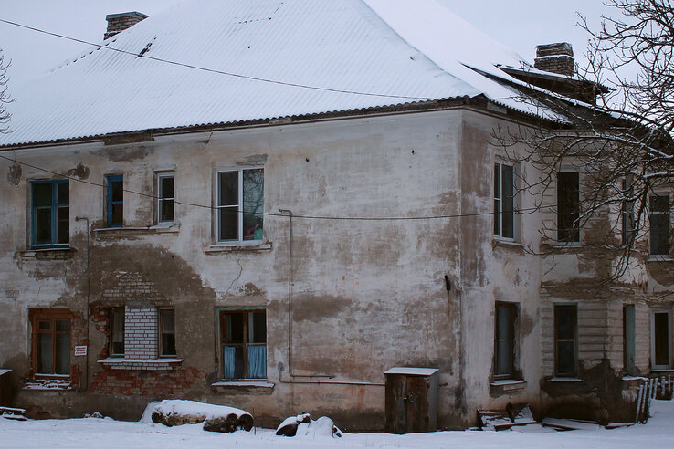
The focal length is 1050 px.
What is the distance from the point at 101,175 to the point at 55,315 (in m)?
3.12

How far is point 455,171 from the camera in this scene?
18089 mm

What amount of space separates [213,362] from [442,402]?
188 inches

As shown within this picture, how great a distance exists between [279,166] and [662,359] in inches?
583

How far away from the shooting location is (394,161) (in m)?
18.7

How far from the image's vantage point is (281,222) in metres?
19.7

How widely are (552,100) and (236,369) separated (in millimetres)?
7802

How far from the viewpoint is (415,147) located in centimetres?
1851

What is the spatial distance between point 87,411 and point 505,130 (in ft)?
32.8

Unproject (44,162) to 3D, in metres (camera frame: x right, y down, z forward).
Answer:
(-6.18, -1.31, 22.41)

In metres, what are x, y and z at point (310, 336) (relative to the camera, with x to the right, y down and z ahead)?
(-0.47, 2.02, 19.15)

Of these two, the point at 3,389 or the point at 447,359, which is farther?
the point at 3,389

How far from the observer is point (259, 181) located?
2016 centimetres

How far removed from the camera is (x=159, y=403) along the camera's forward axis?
18876mm

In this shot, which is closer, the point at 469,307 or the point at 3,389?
the point at 469,307

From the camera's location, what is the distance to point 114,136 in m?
21.0

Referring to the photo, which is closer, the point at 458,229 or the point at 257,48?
the point at 458,229

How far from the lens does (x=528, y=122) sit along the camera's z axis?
19.9 m

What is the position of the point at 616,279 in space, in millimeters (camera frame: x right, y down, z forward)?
(5437, 1078, 20393)

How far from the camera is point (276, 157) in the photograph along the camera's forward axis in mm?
19843

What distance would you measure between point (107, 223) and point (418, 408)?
7975 millimetres
